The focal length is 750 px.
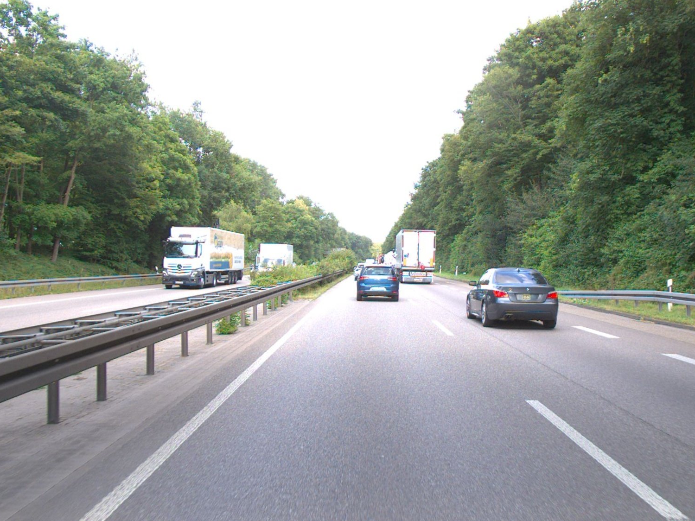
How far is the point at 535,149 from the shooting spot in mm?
55633

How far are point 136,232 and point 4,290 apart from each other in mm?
25457

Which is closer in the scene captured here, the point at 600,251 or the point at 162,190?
the point at 600,251

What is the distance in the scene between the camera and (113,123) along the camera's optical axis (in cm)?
4739

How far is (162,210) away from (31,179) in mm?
15987

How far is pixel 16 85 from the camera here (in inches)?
1585

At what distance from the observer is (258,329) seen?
1750cm

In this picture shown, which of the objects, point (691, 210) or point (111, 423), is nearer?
point (111, 423)

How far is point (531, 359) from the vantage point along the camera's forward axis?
12.2 meters

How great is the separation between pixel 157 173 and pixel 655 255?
4014 cm

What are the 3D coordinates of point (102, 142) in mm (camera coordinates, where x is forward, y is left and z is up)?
(53441, 17235, 7918)

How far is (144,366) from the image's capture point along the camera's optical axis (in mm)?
11666

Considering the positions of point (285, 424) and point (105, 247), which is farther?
point (105, 247)

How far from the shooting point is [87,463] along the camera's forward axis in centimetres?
582

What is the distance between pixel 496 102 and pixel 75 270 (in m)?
34.2

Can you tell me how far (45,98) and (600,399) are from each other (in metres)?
38.4

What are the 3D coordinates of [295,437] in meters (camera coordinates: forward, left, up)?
(6.69, 0.46, -1.50)

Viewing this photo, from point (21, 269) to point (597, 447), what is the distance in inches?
1720

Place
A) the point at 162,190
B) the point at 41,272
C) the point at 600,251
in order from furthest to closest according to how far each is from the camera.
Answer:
the point at 162,190, the point at 41,272, the point at 600,251

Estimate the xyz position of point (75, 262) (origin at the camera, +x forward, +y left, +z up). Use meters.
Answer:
(52.83, 18.90, -0.11)

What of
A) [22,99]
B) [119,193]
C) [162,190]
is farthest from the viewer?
[162,190]

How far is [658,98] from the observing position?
32.3 metres

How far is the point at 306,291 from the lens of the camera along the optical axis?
34573mm
